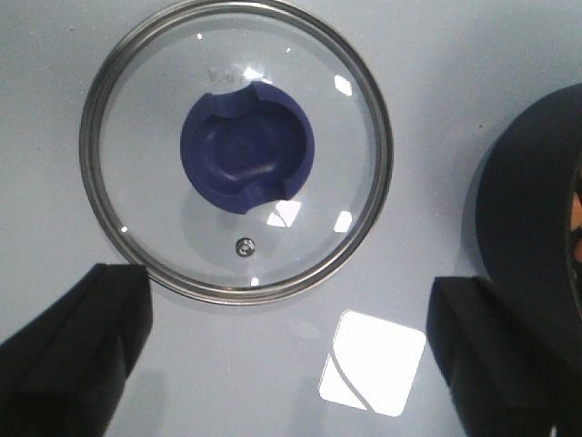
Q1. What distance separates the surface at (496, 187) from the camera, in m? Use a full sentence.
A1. The estimated depth of the surface at (496, 187) from the camera is 0.247 m.

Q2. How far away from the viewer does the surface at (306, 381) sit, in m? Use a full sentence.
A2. Relative to the camera, the surface at (306, 381) sits at a depth of 0.268 m.

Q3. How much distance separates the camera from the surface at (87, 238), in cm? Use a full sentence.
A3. The surface at (87, 238) appears at a camera distance of 24.9 cm.

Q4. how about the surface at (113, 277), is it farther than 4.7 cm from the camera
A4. yes

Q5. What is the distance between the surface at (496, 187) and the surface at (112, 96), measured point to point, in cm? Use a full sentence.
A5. Measured point to point, the surface at (496, 187) and the surface at (112, 96) are 21.7 cm apart.

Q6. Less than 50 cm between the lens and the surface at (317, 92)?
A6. yes

